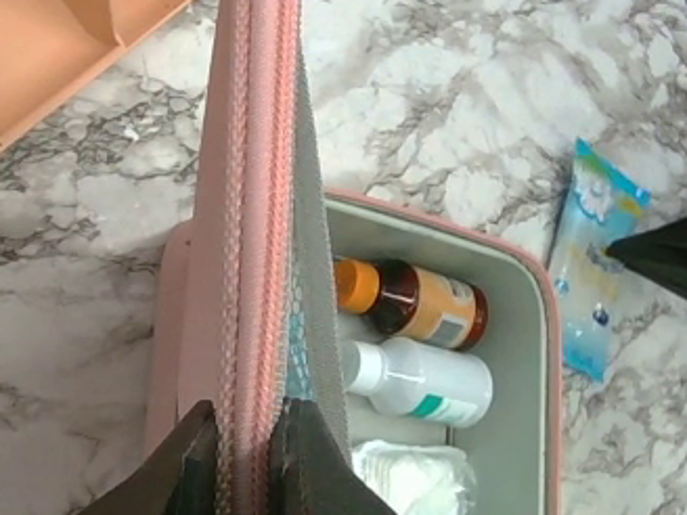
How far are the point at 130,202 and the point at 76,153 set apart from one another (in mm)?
36

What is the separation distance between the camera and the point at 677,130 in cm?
80.4

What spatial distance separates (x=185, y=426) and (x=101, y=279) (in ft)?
0.967

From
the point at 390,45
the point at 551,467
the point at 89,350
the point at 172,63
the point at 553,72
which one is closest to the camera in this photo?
the point at 89,350

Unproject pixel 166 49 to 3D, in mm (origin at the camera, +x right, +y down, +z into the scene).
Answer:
(-97, -113, 450)

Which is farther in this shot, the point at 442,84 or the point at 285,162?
the point at 442,84

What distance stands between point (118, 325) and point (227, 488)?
0.301 meters

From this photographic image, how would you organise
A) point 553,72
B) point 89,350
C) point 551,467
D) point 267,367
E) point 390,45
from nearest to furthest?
point 267,367, point 89,350, point 551,467, point 390,45, point 553,72

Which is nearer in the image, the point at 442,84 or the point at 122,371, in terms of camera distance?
the point at 122,371

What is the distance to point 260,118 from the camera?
0.134 m

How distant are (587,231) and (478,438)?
244 millimetres

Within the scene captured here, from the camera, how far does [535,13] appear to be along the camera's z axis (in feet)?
2.231

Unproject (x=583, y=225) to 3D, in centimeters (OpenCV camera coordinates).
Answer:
(19.0, -2.5, 67.2)

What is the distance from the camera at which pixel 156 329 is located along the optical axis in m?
0.411

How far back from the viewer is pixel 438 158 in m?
0.578

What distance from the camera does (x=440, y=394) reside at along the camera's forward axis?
472 mm

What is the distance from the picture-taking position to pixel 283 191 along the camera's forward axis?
132 mm

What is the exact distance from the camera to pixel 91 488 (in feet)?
1.248

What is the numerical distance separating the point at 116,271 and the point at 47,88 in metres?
0.093

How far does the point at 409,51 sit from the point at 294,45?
45.1cm

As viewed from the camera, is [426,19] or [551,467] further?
[426,19]

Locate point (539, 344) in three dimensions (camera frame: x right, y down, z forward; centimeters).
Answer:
(11.6, 5.3, 49.7)

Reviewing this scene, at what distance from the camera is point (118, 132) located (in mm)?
422
